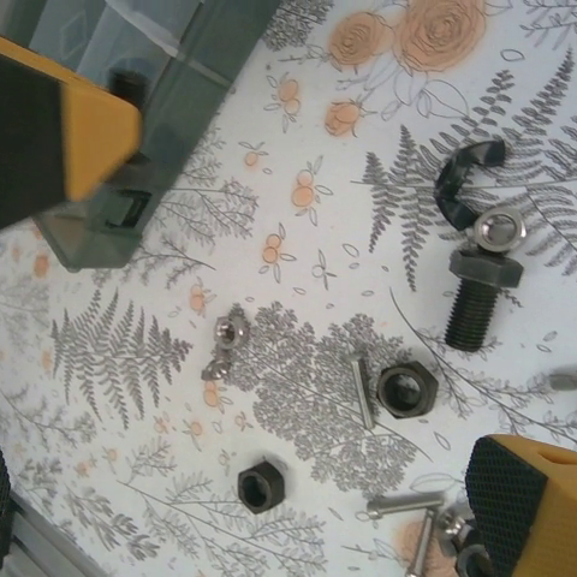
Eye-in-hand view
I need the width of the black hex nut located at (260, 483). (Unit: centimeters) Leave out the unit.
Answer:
2.7
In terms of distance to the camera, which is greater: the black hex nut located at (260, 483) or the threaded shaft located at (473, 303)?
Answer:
black hex nut
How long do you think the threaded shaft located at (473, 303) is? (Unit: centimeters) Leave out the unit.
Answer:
2.9
